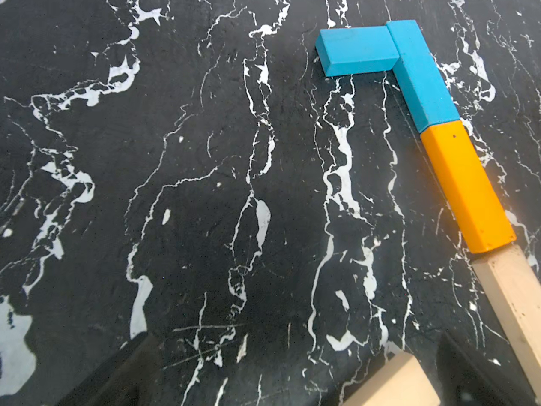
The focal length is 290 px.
What's the minimum gripper opening that fits around the orange block?
a: 3 centimetres
b: 6 centimetres
a
The orange block is how far from the camera?
a: 11 centimetres
b: 19 centimetres
c: 6 centimetres
b
